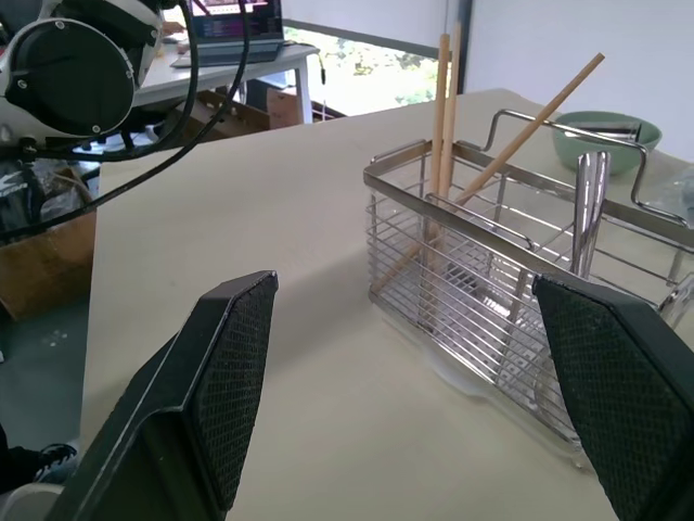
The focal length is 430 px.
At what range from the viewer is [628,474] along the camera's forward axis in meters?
0.07

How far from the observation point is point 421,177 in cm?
35.6

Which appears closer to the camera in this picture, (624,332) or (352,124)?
(624,332)

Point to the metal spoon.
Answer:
(588, 207)

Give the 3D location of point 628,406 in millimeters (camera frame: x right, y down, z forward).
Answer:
(45, 23, 66)

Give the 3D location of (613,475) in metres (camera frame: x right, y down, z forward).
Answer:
(0.045, 0.036, 0.071)

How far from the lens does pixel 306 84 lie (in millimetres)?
1410

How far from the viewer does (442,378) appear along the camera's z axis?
12.50 inches

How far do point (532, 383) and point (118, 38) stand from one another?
1.133 ft

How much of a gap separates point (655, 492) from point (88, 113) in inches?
11.72

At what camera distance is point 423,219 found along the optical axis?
27.2 cm

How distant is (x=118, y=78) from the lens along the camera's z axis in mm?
250

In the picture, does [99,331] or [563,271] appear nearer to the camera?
[563,271]

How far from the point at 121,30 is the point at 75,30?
0.03 meters

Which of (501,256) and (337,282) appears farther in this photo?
(337,282)

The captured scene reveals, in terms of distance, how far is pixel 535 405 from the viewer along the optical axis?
0.28 metres

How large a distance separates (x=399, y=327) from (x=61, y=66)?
0.29 m

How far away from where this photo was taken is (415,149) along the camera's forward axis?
336 mm
